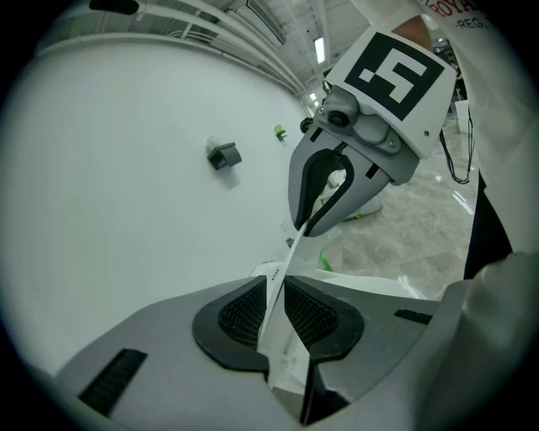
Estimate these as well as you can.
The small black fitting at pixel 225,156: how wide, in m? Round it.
0.18 m
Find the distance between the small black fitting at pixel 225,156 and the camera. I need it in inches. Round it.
26 in
